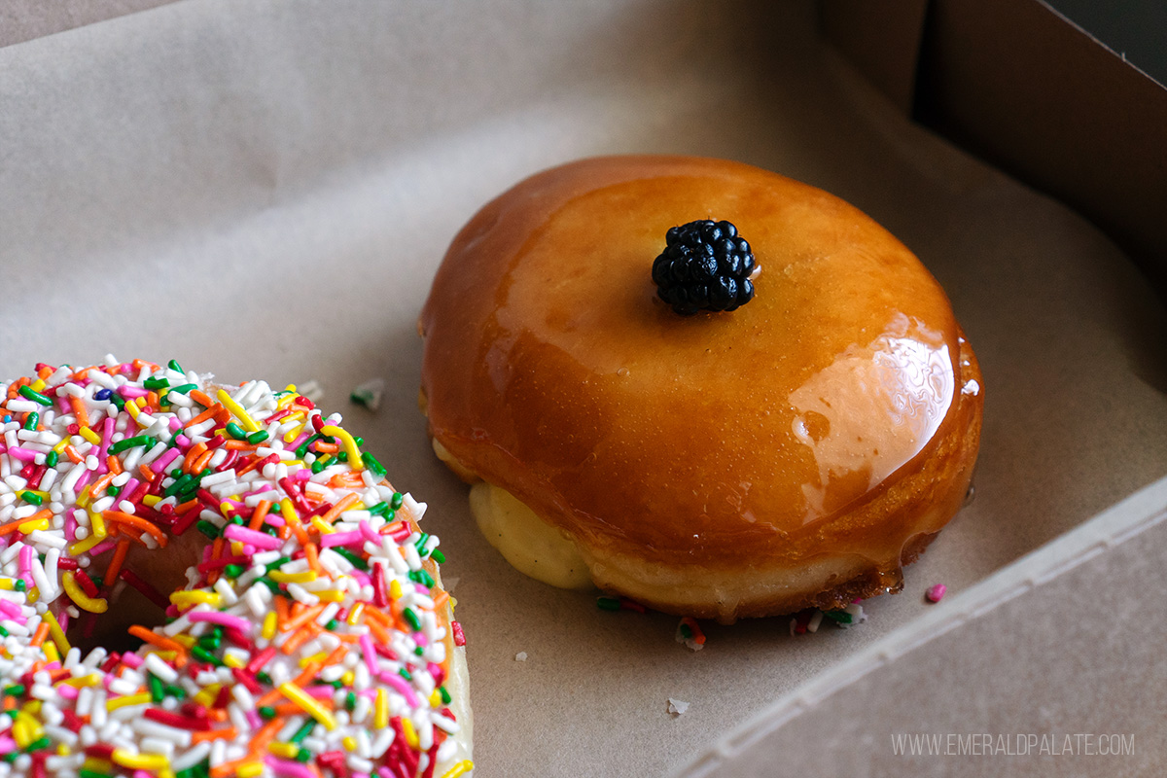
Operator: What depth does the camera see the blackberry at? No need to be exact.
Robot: 25 centimetres
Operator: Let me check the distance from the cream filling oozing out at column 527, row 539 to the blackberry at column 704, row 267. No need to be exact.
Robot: 6 centimetres
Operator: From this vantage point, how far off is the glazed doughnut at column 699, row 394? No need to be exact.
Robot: 25 centimetres
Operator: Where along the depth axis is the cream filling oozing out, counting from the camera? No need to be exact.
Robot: 28 centimetres
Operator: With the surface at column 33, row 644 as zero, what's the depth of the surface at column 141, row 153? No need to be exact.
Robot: 9 centimetres
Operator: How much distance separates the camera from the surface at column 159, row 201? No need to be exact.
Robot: 33 centimetres
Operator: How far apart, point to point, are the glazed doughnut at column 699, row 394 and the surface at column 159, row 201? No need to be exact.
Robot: 14 centimetres
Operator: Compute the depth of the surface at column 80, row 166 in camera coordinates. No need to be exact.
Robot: 31 centimetres
